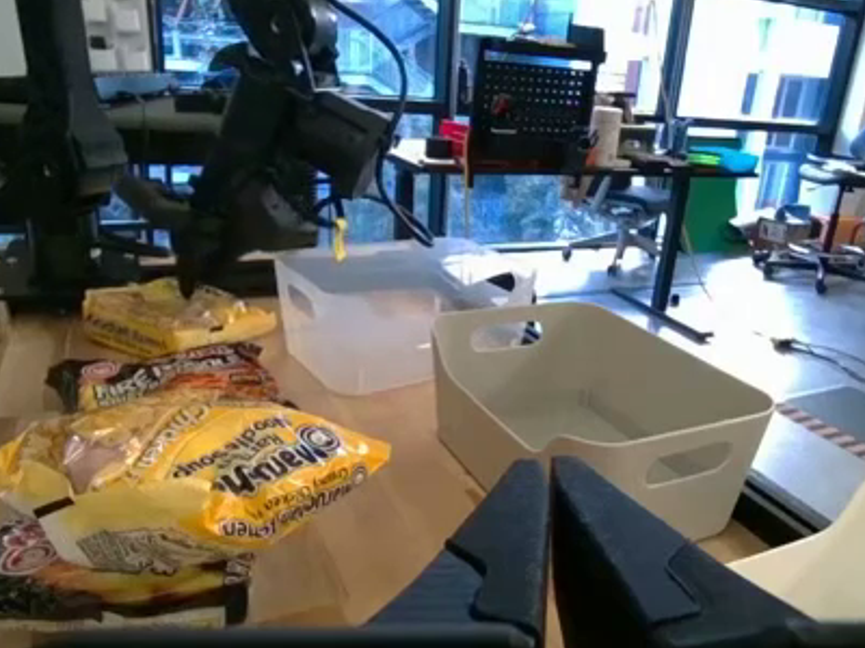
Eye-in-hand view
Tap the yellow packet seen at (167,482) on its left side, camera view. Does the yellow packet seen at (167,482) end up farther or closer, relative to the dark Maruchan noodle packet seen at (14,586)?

farther

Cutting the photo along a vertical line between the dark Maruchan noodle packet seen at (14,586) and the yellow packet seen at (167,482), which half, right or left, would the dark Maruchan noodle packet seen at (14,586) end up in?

left

